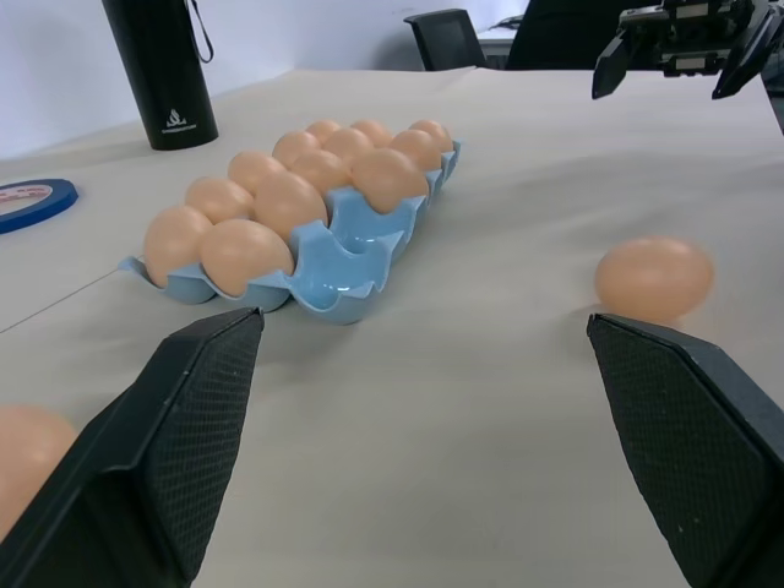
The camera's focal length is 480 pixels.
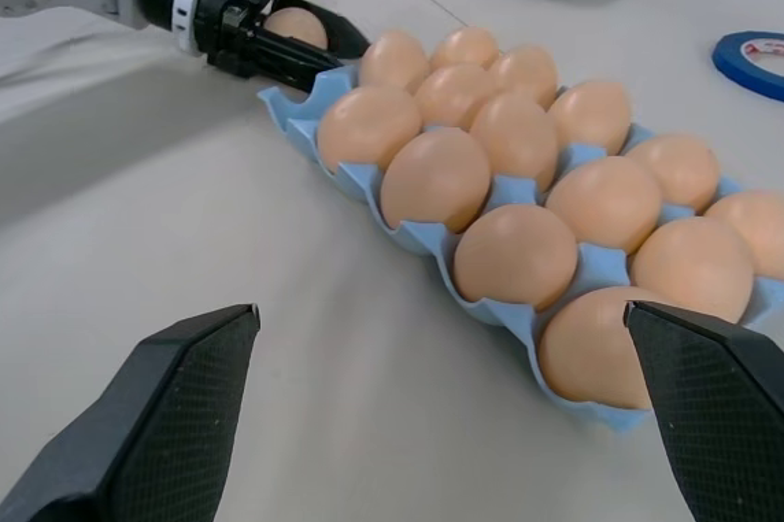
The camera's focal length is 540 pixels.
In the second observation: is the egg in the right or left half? right
